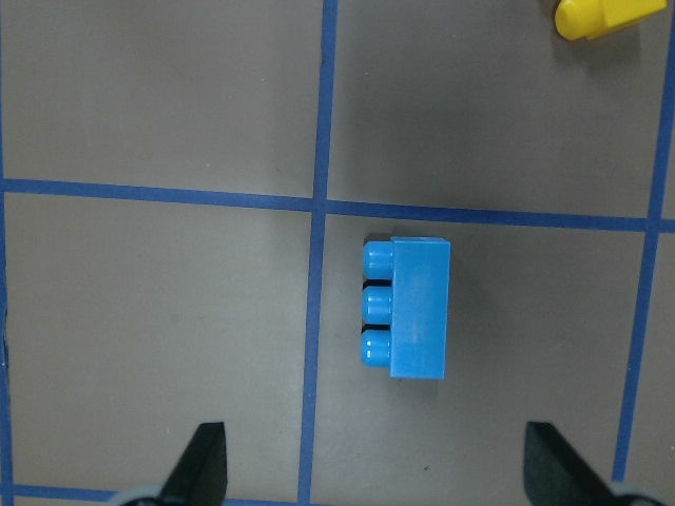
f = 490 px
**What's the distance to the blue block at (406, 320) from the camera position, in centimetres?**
33.1 centimetres.

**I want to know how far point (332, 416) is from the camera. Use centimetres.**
37.5 centimetres.

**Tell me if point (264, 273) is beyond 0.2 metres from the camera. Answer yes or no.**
Yes.

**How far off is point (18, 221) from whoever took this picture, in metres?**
0.359 metres.

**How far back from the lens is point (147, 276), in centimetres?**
36.3 centimetres.

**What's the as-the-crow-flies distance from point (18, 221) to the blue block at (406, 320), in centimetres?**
29.1 centimetres.

